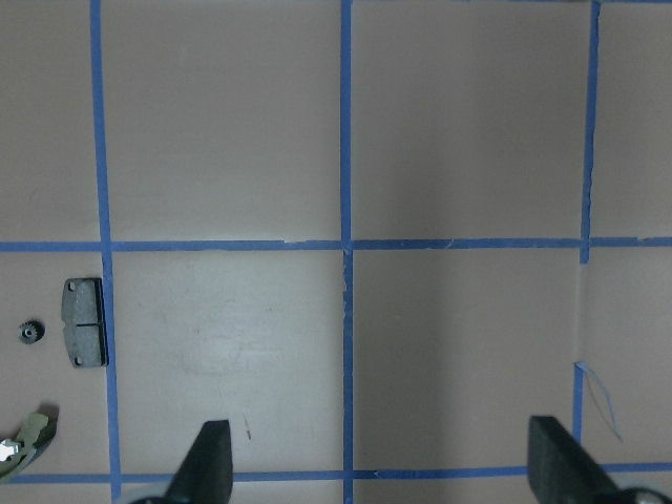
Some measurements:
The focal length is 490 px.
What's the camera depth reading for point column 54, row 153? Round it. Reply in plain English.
Maybe 47 cm.
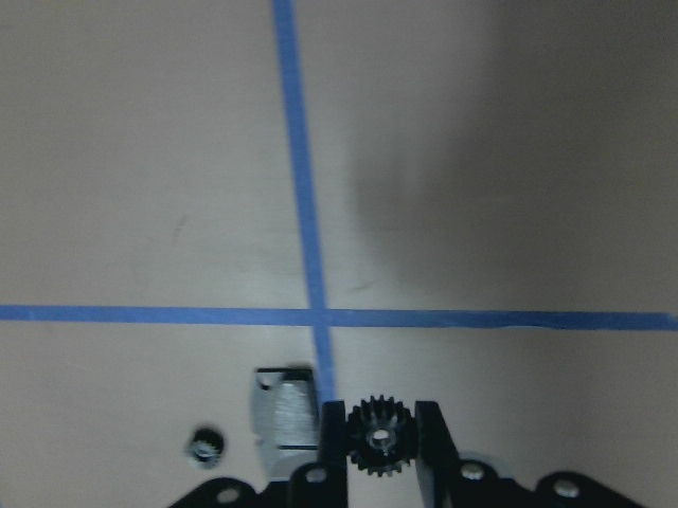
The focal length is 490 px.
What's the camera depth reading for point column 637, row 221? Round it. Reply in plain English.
Maybe 23 cm.
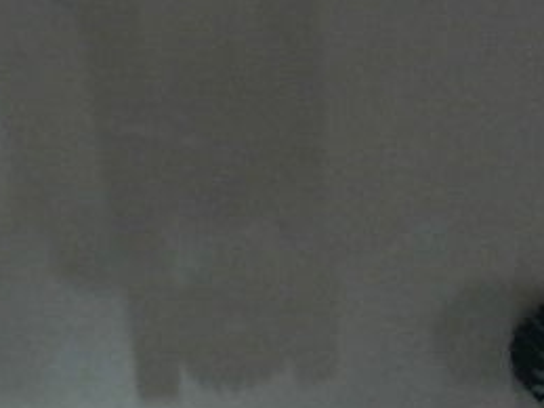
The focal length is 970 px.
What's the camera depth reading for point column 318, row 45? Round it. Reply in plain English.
Maybe 16 cm.
